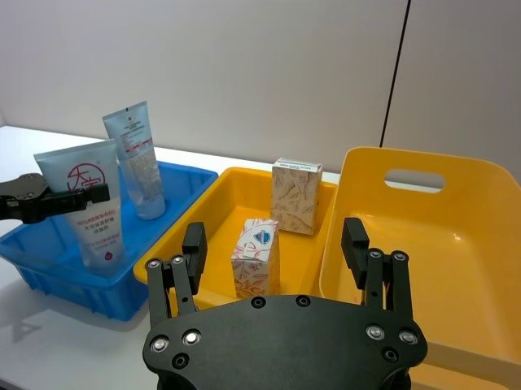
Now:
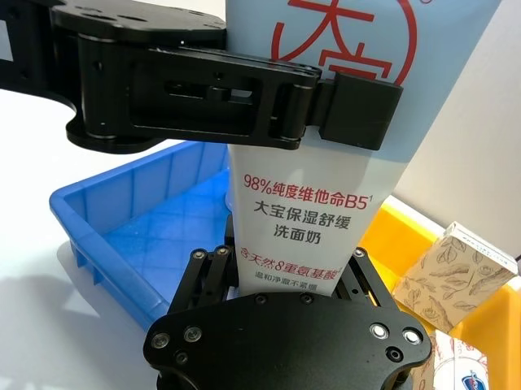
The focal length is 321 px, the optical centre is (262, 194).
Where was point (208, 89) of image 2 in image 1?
moved
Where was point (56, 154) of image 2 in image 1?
out of view
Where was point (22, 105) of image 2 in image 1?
out of view
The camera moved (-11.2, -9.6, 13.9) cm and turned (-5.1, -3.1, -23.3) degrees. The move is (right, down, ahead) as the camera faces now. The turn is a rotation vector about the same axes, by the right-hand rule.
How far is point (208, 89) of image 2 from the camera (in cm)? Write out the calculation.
Match in image 1: it moved, so can't triangulate
Depth: about 8.9 cm
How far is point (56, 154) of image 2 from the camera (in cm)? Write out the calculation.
Match in image 1: out of view, so can't triangulate
Depth: about 34.7 cm
